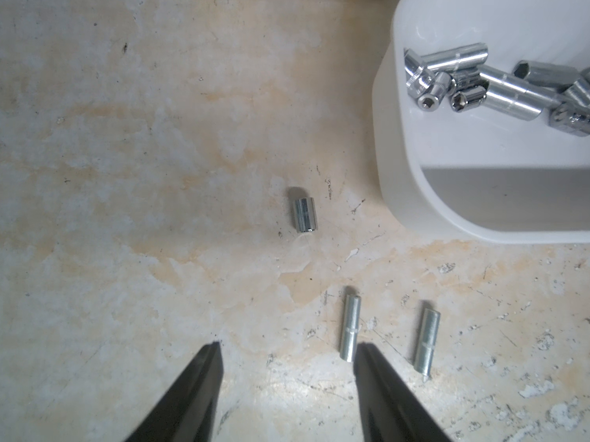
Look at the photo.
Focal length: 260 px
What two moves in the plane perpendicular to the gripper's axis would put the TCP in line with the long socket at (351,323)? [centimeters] The gripper should go 4.5 cm right and 8.5 cm down.
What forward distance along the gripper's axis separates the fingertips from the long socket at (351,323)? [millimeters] Around 87 mm forward.
